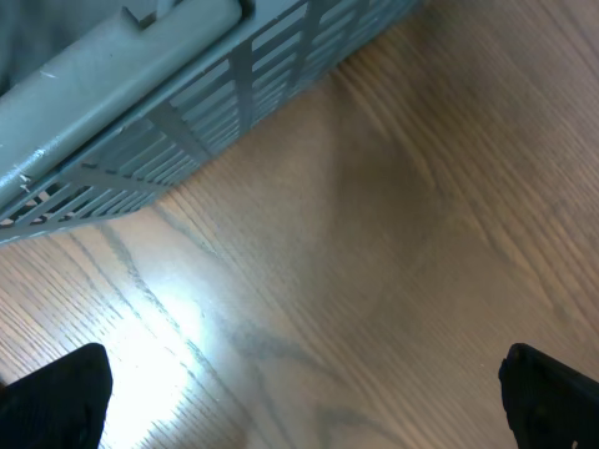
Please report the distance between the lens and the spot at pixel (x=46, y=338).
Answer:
34.8 centimeters.
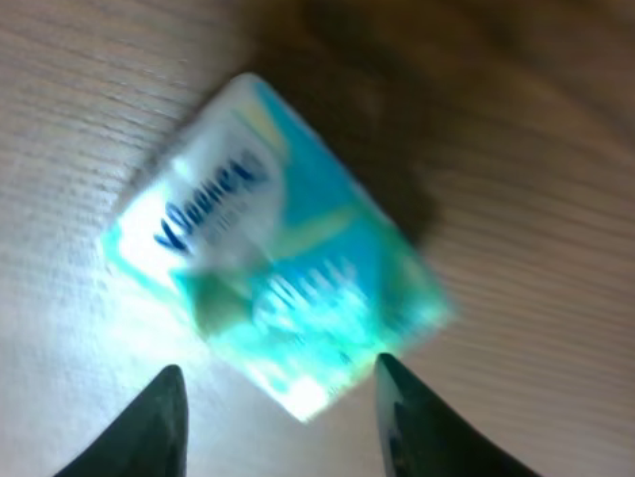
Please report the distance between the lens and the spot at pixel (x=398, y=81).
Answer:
11.6 centimeters.
